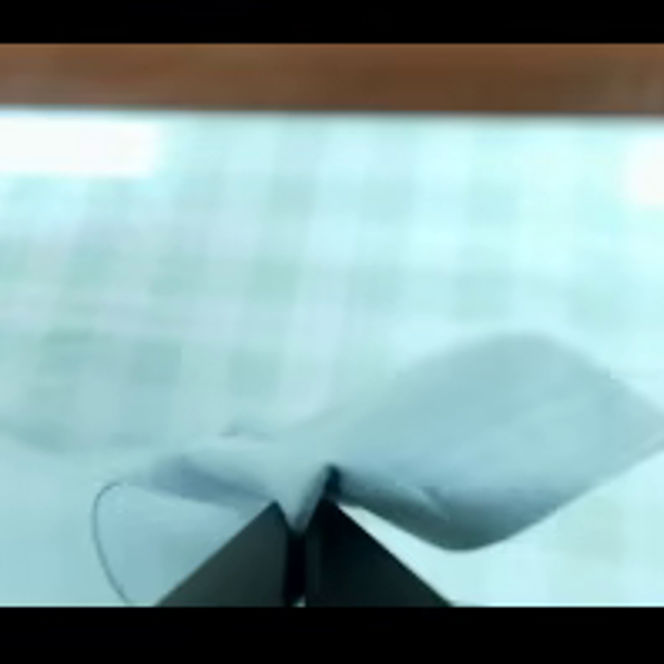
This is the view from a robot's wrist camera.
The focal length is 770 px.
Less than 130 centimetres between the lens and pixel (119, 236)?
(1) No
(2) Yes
(2)
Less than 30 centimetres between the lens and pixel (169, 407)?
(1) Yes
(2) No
(2)
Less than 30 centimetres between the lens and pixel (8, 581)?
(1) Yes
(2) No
(2)
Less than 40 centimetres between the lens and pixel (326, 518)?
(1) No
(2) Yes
(2)
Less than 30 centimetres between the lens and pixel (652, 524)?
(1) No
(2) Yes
(1)
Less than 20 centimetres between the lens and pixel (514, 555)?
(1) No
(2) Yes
(1)
